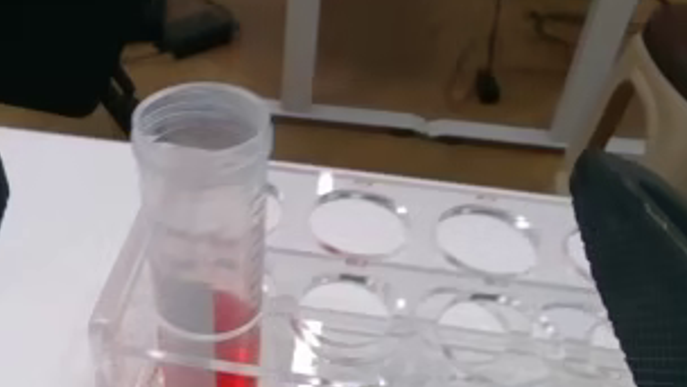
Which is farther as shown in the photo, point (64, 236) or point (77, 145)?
point (77, 145)

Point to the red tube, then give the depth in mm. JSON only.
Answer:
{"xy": [202, 290], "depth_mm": 165}

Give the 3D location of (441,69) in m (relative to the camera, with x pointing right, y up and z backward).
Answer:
(0.244, 0.320, -1.956)

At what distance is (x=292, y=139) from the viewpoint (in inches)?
64.58

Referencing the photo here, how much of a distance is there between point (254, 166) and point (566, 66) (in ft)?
6.509

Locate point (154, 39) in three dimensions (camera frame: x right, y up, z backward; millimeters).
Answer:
(-492, 400, -1862)

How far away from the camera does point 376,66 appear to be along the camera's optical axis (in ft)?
6.366

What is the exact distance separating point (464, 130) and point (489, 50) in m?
0.454

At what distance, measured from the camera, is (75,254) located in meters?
0.289

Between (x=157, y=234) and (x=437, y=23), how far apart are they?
209.4 centimetres

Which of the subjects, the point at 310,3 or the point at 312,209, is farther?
the point at 310,3

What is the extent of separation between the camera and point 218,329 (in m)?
0.173

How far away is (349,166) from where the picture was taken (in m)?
1.568

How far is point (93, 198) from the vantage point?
12.51 inches

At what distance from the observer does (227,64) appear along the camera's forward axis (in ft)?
6.210

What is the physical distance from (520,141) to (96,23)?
1.046 meters

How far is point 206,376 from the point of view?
0.594ft

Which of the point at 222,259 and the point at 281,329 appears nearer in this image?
the point at 222,259
